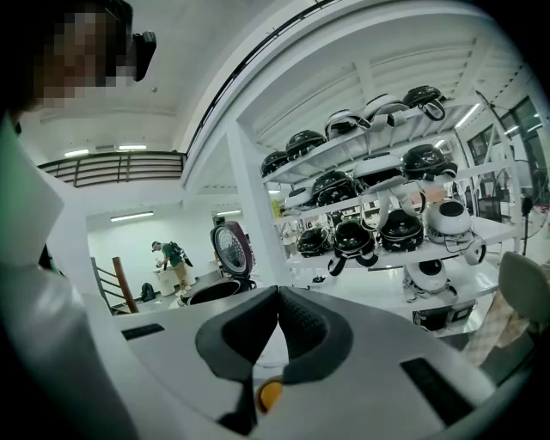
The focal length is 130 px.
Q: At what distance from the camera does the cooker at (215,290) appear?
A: 0.563 m.
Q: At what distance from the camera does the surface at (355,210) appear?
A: 5.370 m.
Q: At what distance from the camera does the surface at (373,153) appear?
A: 1.019 m.
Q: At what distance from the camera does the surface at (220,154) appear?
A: 1.777 m.
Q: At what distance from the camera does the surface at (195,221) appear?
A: 4.047 m.
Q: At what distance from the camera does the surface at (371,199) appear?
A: 0.688 m.
